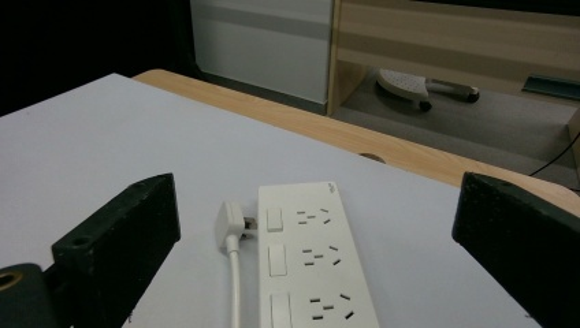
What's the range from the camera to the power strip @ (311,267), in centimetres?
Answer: 24.6 centimetres
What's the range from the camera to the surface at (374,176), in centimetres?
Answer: 36.8 centimetres
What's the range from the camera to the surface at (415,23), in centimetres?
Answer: 125.1 centimetres
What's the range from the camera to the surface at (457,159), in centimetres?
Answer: 42.6 centimetres
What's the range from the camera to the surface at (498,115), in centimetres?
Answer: 167.0 centimetres
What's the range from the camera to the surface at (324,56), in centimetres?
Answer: 148.4 centimetres
